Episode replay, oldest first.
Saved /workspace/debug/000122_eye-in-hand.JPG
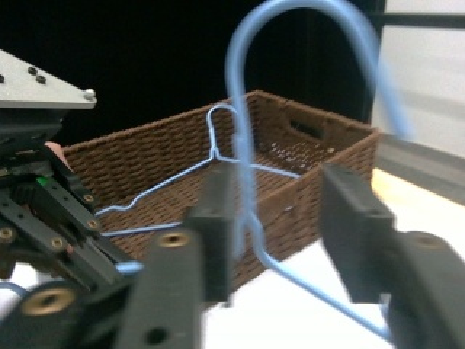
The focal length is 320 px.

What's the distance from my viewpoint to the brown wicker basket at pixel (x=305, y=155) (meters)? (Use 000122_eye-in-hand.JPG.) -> 0.523 metres
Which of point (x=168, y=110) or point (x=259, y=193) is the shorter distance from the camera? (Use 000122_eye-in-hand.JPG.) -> point (x=259, y=193)
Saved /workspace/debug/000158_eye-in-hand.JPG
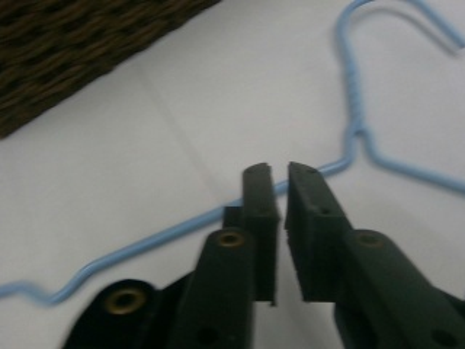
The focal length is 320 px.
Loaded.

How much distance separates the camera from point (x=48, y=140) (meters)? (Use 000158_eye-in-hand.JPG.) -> 0.191 metres
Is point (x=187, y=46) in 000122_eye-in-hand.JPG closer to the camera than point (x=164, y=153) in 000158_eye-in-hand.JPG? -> no
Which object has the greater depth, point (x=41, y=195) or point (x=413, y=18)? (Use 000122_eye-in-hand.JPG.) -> point (x=413, y=18)
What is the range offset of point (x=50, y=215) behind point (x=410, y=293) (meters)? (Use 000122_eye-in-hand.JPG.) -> 0.139 metres
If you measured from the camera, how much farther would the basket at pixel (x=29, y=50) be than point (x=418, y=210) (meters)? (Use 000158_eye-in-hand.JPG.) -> 0.046 metres
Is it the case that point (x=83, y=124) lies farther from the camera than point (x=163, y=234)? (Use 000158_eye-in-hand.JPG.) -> yes
